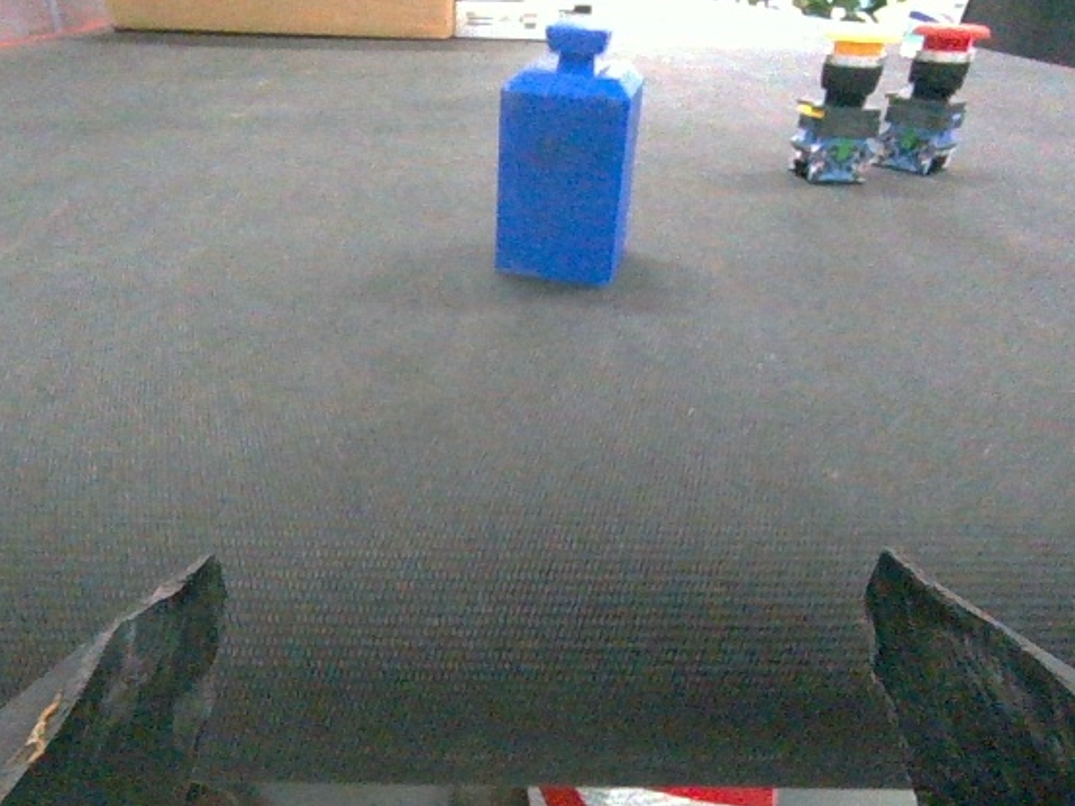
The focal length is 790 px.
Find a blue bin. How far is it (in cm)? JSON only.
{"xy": [571, 107], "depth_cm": 27.3}
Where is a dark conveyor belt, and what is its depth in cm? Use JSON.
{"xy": [175, 311], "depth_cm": 28.2}
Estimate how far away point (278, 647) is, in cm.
17.5
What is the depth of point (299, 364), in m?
0.25
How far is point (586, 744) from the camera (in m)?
0.18
